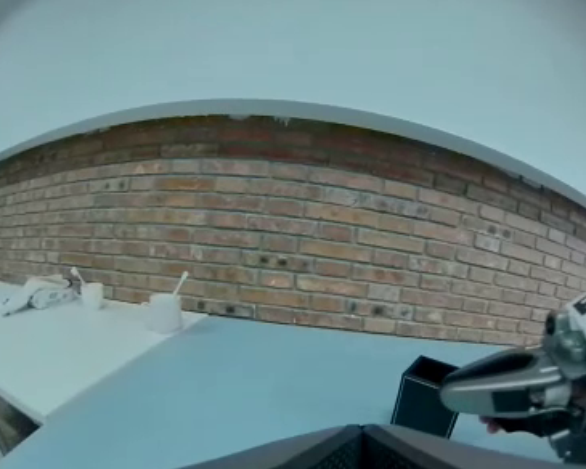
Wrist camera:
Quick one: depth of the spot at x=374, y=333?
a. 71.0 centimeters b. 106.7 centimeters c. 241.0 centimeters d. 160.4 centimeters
a
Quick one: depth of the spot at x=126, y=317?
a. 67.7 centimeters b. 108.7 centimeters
a
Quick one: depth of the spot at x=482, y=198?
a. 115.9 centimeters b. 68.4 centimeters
b
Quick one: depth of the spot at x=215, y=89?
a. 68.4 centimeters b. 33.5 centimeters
a
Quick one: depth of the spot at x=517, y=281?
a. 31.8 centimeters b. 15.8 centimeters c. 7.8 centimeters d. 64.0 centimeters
d
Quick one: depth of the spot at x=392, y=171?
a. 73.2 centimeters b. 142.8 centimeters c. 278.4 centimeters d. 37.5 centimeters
a
